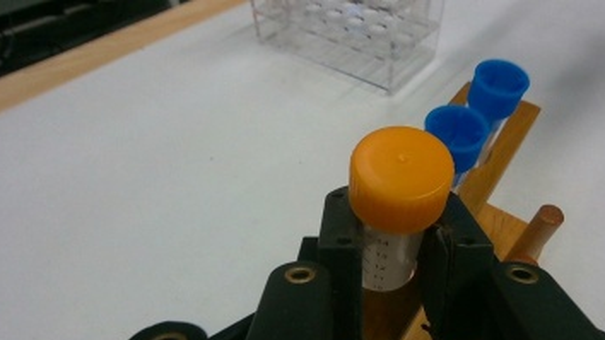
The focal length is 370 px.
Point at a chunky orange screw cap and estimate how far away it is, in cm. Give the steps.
Location: (402, 166)
Edge pixels: (401, 127), (401, 233)
Span in pixels = 233 - 127 = 106 px
True span ≈ 2.1 cm
Depth = focal length * true span / span in pixels = 370 * 2.1 / 106 = 7.3 cm
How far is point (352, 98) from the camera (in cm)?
30.8
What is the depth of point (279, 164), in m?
0.258
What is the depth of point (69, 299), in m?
0.193
